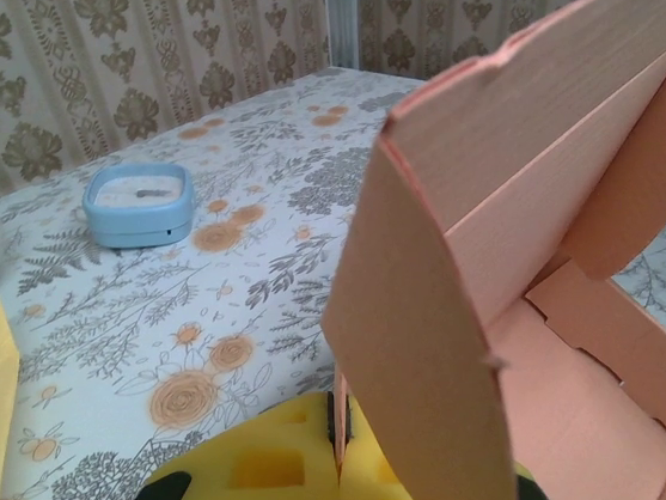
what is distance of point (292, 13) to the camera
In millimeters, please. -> Depth: 786 millimeters.
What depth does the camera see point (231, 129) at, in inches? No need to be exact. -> Maybe 25 inches.
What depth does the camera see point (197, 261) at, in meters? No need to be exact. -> Roughly 0.39 meters from the viewpoint.
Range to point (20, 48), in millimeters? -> It's about 511 millimeters away.
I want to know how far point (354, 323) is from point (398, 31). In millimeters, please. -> 849 millimeters or so.
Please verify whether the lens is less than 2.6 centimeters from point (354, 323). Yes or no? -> no
